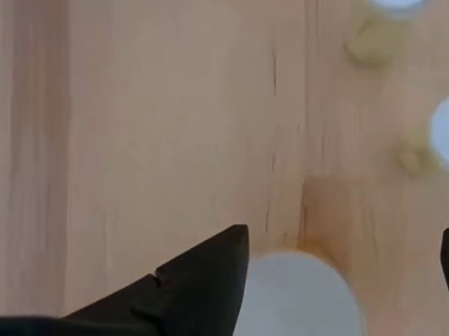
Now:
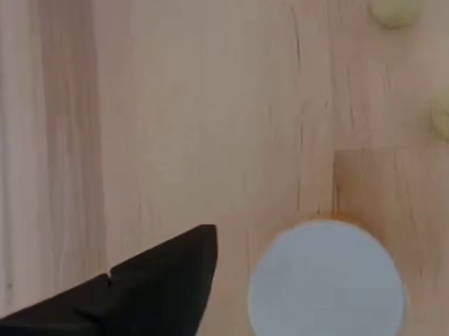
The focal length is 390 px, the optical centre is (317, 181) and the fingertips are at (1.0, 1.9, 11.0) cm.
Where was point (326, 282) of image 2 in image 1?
[289, 311]
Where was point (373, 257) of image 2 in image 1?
[335, 289]
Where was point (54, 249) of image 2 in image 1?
[10, 255]
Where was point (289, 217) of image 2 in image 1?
[257, 242]
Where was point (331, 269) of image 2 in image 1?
[294, 298]
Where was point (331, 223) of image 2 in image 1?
[297, 253]
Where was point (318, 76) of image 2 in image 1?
[293, 104]
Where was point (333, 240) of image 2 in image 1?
[297, 270]
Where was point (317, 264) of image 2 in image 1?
[281, 293]
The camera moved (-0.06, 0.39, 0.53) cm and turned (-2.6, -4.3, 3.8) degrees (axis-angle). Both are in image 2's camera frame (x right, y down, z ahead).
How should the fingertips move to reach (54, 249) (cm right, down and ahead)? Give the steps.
Match in image 1: (10, 255)
Lens distortion: small
With the camera's turn undone = (10, 255) rotated by (2.6, 4.3, -3.8) degrees = (62, 251)
Disparity in x = 62 - 54 = 8 px, too small to triangulate
Depth by eye ~ 18.5 cm
Right of the camera = (x - centre x) * depth / focal length = (54 - 317) * 18.5 / 390 = -12.5 cm
Down from the camera = (y - centre y) * depth / focal length = (249 - 181) * 18.5 / 390 = 3.2 cm
From the fingertips = (right, down, depth) - fingertips = (-12.5, 3.2, 18.5) - (1.0, 1.9, 11.0) = (-13.5, 1.3, 7.5) cm
Between the fingers? no
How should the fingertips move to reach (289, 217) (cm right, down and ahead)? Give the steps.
Match in image 1: (257, 242)
Lens distortion: small
With the camera's turn undone = (257, 242) rotated by (2.6, 4.3, -3.8) degrees = (290, 226)
Disparity in y = 226 - 217 = 9 px, too small to triangulate
Depth by eye ~ 17.9 cm
Right of the camera = (x - centre x) * depth / focal length = (289 - 317) * 17.9 / 390 = -1.3 cm
Down from the camera = (y - centre y) * depth / focal length = (217 - 181) * 17.9 / 390 = 1.7 cm
From the fingertips = (right, down, depth) - fingertips = (-1.3, 1.7, 17.9) - (1.0, 1.9, 11.0) = (-2.3, -0.2, 6.9) cm
Between the fingers? no
